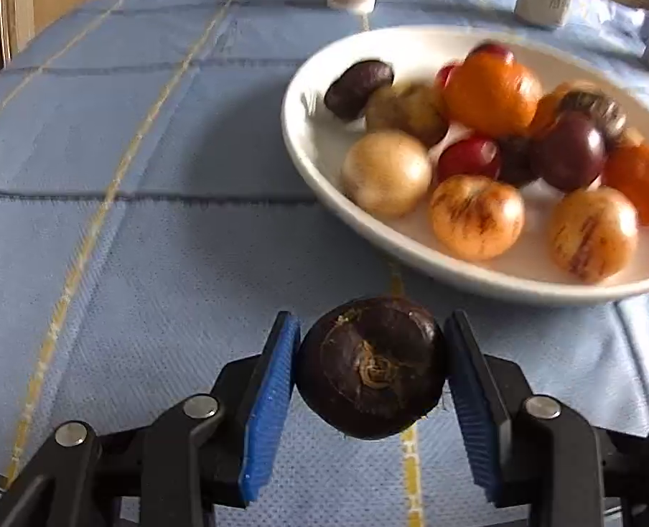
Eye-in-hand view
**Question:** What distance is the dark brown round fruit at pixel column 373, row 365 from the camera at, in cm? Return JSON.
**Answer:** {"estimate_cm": 10.7}

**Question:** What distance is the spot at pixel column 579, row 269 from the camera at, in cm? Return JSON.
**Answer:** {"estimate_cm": 16.9}

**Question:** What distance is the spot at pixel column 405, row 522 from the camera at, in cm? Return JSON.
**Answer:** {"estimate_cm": 13.2}

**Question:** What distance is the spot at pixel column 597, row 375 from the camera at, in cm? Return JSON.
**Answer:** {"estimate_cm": 16.0}

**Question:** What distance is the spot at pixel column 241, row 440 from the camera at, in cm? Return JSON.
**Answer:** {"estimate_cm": 7.7}

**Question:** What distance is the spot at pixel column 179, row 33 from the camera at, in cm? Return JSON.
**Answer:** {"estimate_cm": 38.1}

